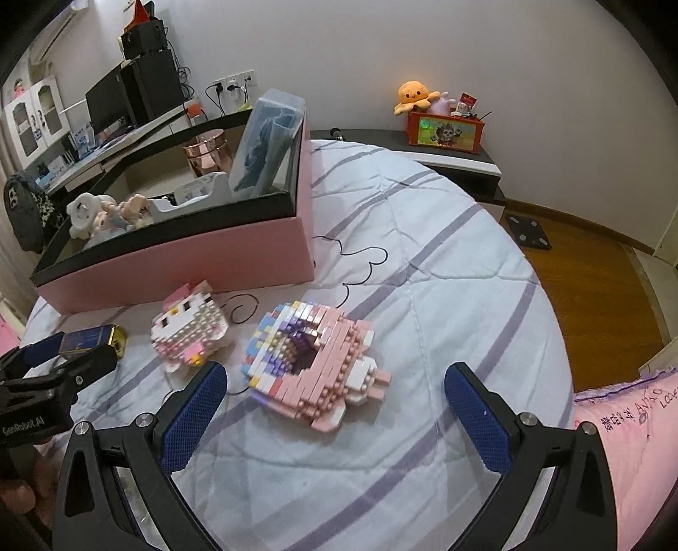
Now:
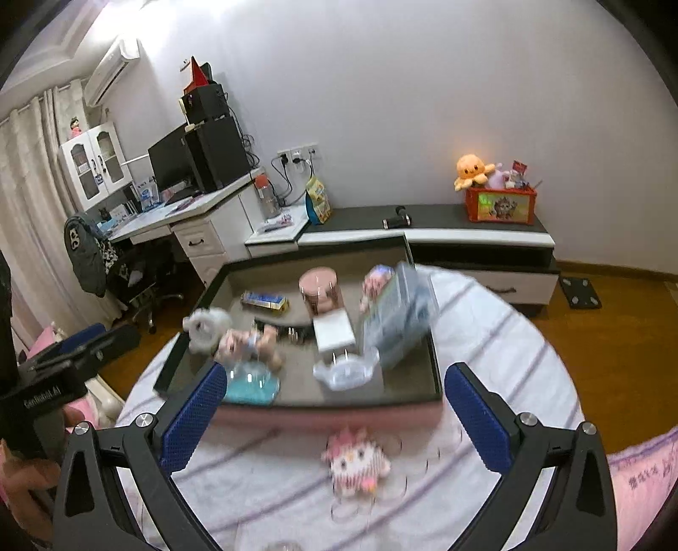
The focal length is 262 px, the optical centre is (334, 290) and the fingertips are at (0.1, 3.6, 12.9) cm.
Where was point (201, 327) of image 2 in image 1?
[80, 207]
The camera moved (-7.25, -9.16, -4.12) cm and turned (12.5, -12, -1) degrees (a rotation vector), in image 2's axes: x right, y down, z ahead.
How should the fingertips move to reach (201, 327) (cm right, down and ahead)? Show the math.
In image 1: (80, 207)
Lens distortion: too large to triangulate
Depth ≈ 27.7 cm
Right of the camera ≈ -15.5 cm
Down from the camera ≈ 4.3 cm
Offset = (right, down, depth) − fingertips = (-15.5, 4.3, 27.7) − (0.1, 3.6, 12.9) = (-15.6, 0.7, 14.8) cm
Is that point where the fingertips would close? no
